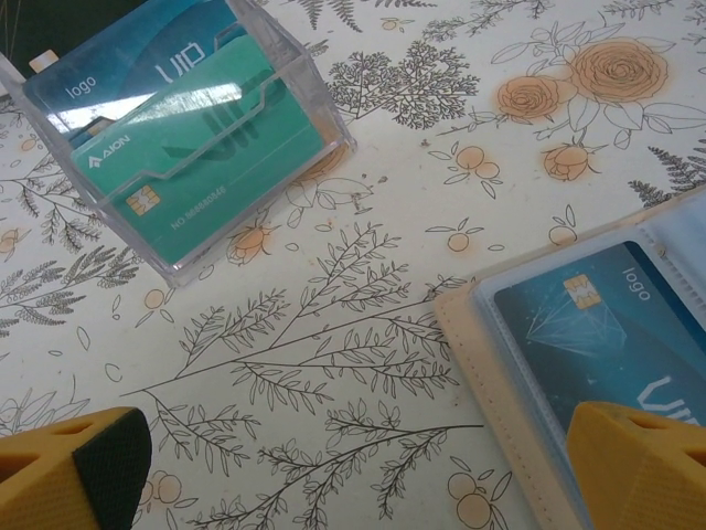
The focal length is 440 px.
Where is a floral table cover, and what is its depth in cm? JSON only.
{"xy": [295, 380], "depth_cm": 16.3}
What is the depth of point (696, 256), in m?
0.146
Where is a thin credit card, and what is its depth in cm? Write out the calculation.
Location: (601, 328)
Edges: (537, 383), (696, 320)
Apparent span = sqrt((696 - 537)**2 + (383 - 320)**2) = 171 px
Real span ~ 5.5 cm
Depth = focal length * real span / apparent span = 440 * 5.5 / 171 = 14.2 cm
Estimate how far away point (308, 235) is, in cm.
19.0
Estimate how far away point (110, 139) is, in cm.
16.9
